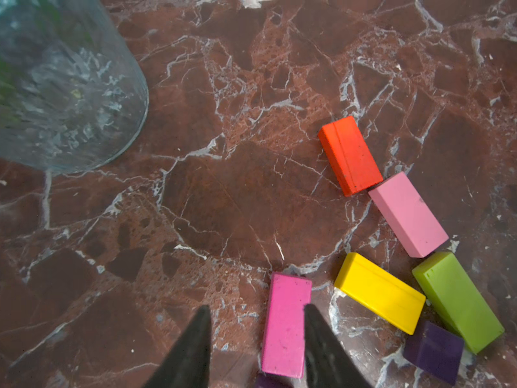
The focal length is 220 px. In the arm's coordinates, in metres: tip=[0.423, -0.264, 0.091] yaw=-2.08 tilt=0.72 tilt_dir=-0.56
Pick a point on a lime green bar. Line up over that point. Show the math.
Lime green bar: pixel (460, 305)
Spot straight below the gripper: (253, 288)
Error right in the image ≈ 0.154 m
Error up in the image ≈ -0.011 m
Image right, in the arm's axes = (cos(yaw), sin(yaw)) = (cos(-2.08), sin(-2.08)) = (-0.487, -0.873)
Image up, in the arm's axes = (-sin(yaw), cos(yaw)) = (0.873, -0.487)
Move = error right * image right + error up * image up = 0.154 * (-0.487, -0.873) + (-0.011) * (0.873, -0.487) = (-0.085, -0.129) m
Target = tip + move = (0.423, -0.264) + (-0.085, -0.129) = (0.338, -0.393) m
Distance to move = sqrt((-0.085)^2 + (-0.129)^2) = 0.154 m
Lined up already (within 0.02 m)? 0.154 >= 0.02, so no
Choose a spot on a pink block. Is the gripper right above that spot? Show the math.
Pink block: pixel (415, 225)
Spot straight below the gripper: (253, 288)
Error right in the image ≈ 0.129 m
Error up in the image ≈ 0.044 m
Image right, in the arm's axes = (cos(yaw), sin(yaw)) = (cos(-2.08), sin(-2.08)) = (-0.487, -0.873)
Image up, in the arm's axes = (-sin(yaw), cos(yaw)) = (0.873, -0.487)
Move = error right * image right + error up * image up = 0.129 * (-0.487, -0.873) + 0.044 * (0.873, -0.487) = (-0.024, -0.134) m
Target = tip + move = (0.423, -0.264) + (-0.024, -0.134) = (0.399, -0.398) m
Distance to move = sqrt((-0.024)^2 + (-0.134)^2) = 0.136 m
Lined up (within 0.02 m)? 0.136 >= 0.02, so no
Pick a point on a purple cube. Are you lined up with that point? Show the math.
Purple cube: pixel (434, 346)
Spot straight below the gripper: (253, 288)
Error right in the image ≈ 0.129 m
Error up in the image ≈ -0.036 m
Image right, in the arm's axes = (cos(yaw), sin(yaw)) = (cos(-2.08), sin(-2.08)) = (-0.487, -0.873)
Image up, in the arm's axes = (-sin(yaw), cos(yaw)) = (0.873, -0.487)
Move = error right * image right + error up * image up = 0.129 * (-0.487, -0.873) + (-0.036) * (0.873, -0.487) = (-0.094, -0.095) m
Target = tip + move = (0.423, -0.264) + (-0.094, -0.095) = (0.329, -0.359) m
Distance to move = sqrt((-0.094)^2 + (-0.095)^2) = 0.134 m
Lined up (within 0.02 m)? 0.134 >= 0.02, so no
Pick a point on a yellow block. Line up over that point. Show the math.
Yellow block: pixel (363, 280)
Spot straight below the gripper: (253, 288)
Error right in the image ≈ 0.083 m
Error up in the image ≈ 0.006 m
Image right, in the arm's axes = (cos(yaw), sin(yaw)) = (cos(-2.08), sin(-2.08)) = (-0.487, -0.873)
Image up, in the arm's axes = (-sin(yaw), cos(yaw)) = (0.873, -0.487)
Move = error right * image right + error up * image up = 0.083 * (-0.487, -0.873) + 0.006 * (0.873, -0.487) = (-0.035, -0.075) m
Target = tip + move = (0.423, -0.264) + (-0.035, -0.075) = (0.388, -0.339) m
Distance to move = sqrt((-0.035)^2 + (-0.075)^2) = 0.083 m
Lined up already (within 0.02 m)? 0.083 >= 0.02, so no
